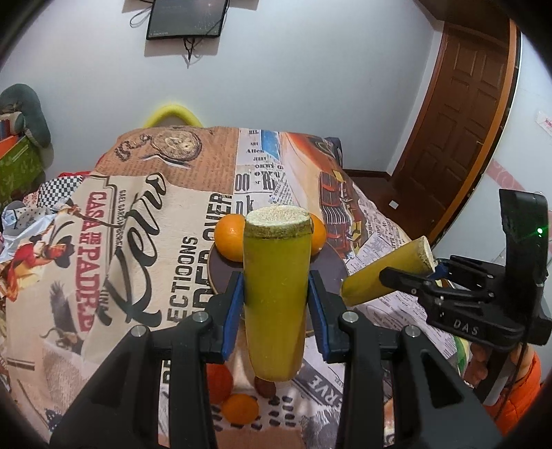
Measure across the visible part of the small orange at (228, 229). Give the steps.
Real size ≈ 5.6 cm
Edge pixels: (227, 258), (230, 214)
Size in the image = √((230 − 227)² + (258 − 214)²) = 44 px
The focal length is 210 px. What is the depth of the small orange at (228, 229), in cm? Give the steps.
Depth = focal length × real size ÷ size in the image = 210 × 5.6 ÷ 44 = 26.7 cm
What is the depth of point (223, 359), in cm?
6.4
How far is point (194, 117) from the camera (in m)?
1.07
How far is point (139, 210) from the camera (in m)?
0.27
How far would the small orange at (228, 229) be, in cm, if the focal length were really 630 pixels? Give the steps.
Depth = focal length × real size ÷ size in the image = 630 × 5.6 ÷ 44 = 80.2 cm
